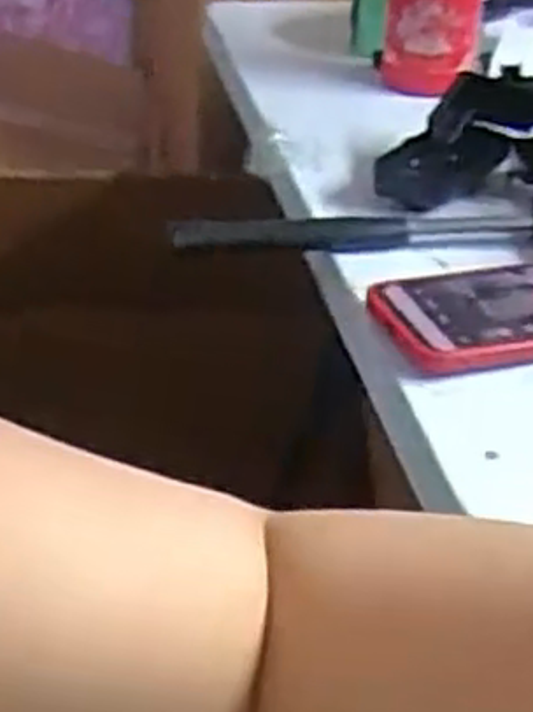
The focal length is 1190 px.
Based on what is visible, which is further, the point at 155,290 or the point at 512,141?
the point at 155,290

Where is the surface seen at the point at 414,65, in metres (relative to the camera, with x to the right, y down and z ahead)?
(0.114, -0.224, 0.913)

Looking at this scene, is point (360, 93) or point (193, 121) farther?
point (193, 121)

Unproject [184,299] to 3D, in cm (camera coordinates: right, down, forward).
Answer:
(-7.9, -5.5, 115.7)

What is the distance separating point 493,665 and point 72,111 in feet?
4.445

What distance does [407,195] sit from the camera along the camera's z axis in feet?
2.356

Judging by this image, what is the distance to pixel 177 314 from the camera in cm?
117.0

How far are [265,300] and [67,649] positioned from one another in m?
0.880

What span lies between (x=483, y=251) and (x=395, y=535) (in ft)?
1.217

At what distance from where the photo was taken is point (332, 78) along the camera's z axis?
3.154ft

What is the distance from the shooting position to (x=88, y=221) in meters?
1.090

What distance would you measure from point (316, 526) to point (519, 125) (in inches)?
19.37

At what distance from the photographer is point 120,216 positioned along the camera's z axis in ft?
3.454

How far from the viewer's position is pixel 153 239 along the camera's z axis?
108.7 cm

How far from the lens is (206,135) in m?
1.514

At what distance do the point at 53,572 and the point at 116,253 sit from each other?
0.853 meters

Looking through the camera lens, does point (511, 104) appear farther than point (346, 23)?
No

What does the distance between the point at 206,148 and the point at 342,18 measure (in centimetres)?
48.8

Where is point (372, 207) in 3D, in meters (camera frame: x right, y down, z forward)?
(0.062, -0.087, 0.692)

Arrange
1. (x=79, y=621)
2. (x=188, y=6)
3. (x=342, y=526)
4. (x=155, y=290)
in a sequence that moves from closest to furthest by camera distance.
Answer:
(x=79, y=621)
(x=342, y=526)
(x=155, y=290)
(x=188, y=6)

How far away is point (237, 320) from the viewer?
1161 mm

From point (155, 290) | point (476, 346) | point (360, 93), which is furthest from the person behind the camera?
point (155, 290)

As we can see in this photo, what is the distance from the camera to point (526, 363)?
0.562 meters
